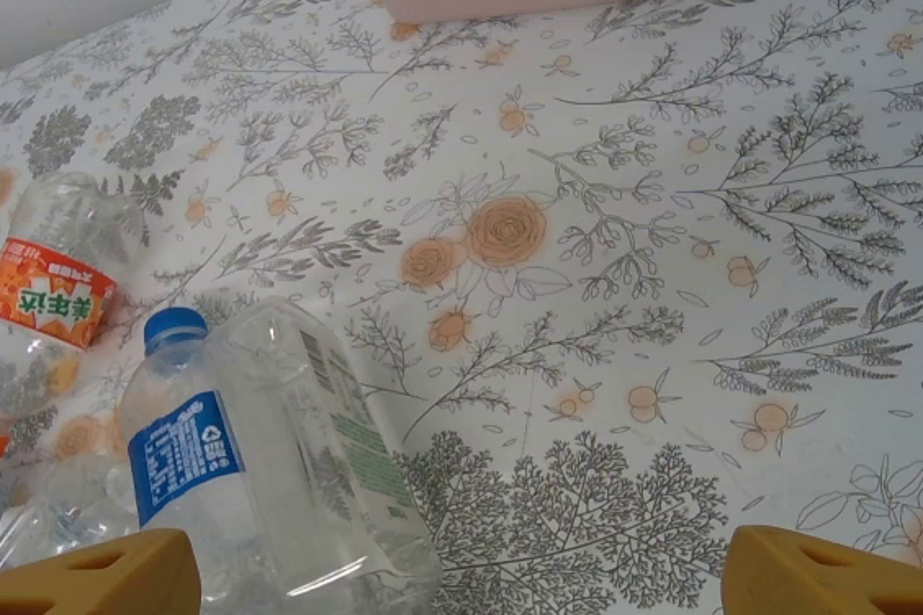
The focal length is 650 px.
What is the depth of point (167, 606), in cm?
8.7
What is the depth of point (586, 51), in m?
0.34
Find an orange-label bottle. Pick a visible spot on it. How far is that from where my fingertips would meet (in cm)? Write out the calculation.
Where the fingertips would meet: pixel (460, 560), depth ≈ 9.4 cm
Orange-label bottle: pixel (41, 290), depth ≈ 32.4 cm
Ahead = object depth − fingertip depth = 32.4 − 9.4 = 23.0 cm
Right of the fingertips ≈ -21.1 cm
Down from the fingertips ≈ -5.2 cm
Total distance = √(ahead² + right² + down²) = √(23.0² + (-21.1)² + (-5.2)²) = 31.6 cm
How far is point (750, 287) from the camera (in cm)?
26.4
